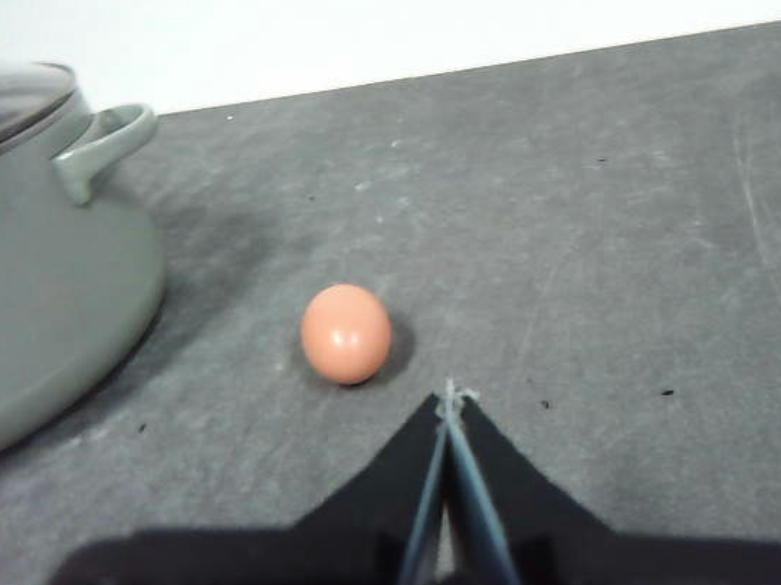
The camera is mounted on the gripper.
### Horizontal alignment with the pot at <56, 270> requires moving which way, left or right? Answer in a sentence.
To bring the tool in line with the pot at <56, 270>, nudge it left.

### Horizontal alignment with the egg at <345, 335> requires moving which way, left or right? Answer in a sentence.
To bring the tool in line with the egg at <345, 335>, nudge it left.

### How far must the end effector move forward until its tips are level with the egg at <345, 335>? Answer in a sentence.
Counting only the direction the gripper points, the egg at <345, 335> is ahead of the jaw tips by 6.0in.

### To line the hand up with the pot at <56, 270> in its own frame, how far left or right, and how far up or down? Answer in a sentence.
To line the gripper up with the pot at <56, 270> in its own frame, it should move 7.1in left and 1.2in down.

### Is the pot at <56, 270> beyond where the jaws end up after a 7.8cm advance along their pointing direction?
Yes

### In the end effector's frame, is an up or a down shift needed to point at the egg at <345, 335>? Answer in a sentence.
To aim directly at the egg at <345, 335>, the end effector must shift, in its own frame, down.

